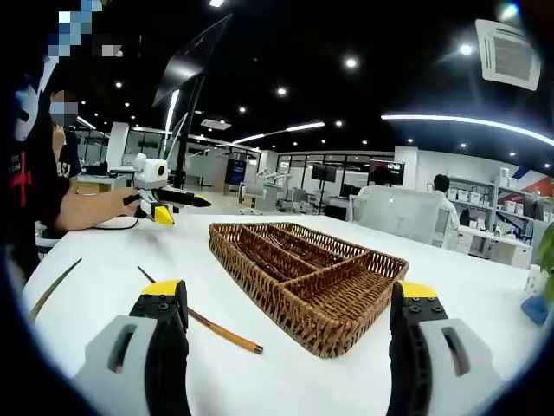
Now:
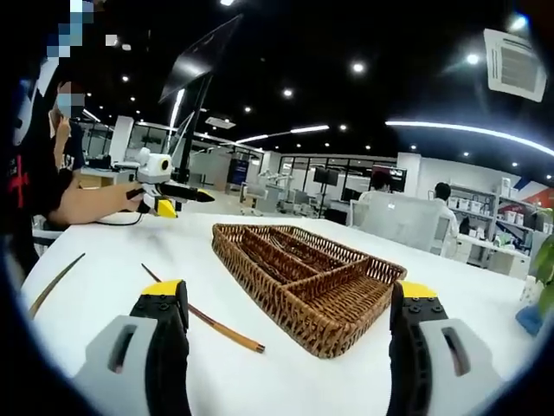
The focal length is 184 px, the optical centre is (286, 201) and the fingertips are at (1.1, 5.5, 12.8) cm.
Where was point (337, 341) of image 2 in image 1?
[338, 340]
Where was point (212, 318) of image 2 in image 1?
[208, 319]
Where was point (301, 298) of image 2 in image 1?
[300, 296]
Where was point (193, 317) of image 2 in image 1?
[190, 318]
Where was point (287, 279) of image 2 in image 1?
[286, 276]
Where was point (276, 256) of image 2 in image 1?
[274, 253]
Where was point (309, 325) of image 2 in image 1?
[309, 323]
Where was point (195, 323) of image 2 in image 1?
[193, 324]
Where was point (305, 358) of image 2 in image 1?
[306, 357]
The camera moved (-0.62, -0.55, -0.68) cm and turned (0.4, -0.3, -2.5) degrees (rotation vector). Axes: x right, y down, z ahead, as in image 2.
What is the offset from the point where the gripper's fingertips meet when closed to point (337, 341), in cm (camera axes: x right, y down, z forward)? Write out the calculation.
Match in image 1: (338, 340)
Lens distortion: too large to triangulate
Estimated depth ≈ 13.3 cm
Right of the camera ≈ 4.8 cm
Down from the camera ≈ 13.4 cm
From the fingertips = (right, down, depth) − fingertips = (4.8, 13.4, 13.3) − (1.1, 5.5, 12.8) = (3.7, 7.9, 0.5) cm
If I closed now, would that point be between the fingertips? no
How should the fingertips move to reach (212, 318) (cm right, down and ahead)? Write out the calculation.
Match in image 1: (208, 319)
Lens distortion: too large to triangulate
Estimated depth ≈ 17.2 cm
Right of the camera ≈ -8.8 cm
Down from the camera ≈ 13.8 cm
From the fingertips = (right, down, depth) − fingertips = (-8.8, 13.8, 17.2) − (1.1, 5.5, 12.8) = (-9.9, 8.3, 4.4) cm
If I closed now, would that point be between the fingertips? no
